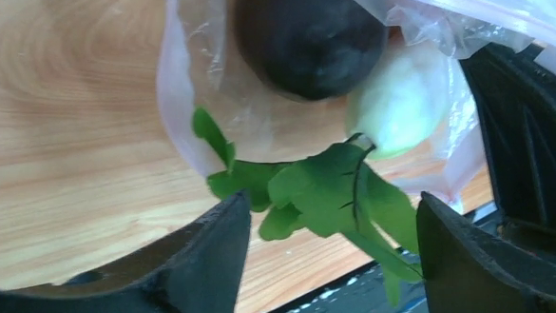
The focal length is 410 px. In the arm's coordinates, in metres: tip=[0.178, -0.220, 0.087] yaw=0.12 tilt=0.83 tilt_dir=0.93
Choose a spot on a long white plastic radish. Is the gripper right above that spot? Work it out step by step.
Long white plastic radish: pixel (398, 104)
Where the gripper would land: (322, 195)
Gap right in the picture ≈ 0.050 m
Gap up in the picture ≈ 0.027 m
Picture right, in the arm's axes = (cos(yaw), sin(yaw)) = (cos(0.12), sin(0.12)) = (0.993, 0.120)
Picture up, in the arm's axes = (-sin(yaw), cos(yaw)) = (-0.120, 0.993)
Move = gap right × picture right + gap up × picture up = 0.050 × (0.993, 0.120) + 0.027 × (-0.120, 0.993) = (0.046, 0.033) m
Goal = tip + move = (0.178, -0.220) + (0.046, 0.033) = (0.224, -0.187) m
Length of the move = √(0.046² + 0.033²) = 0.057 m
Lined up (within 0.02 m)? 0.057 ≥ 0.02, so no
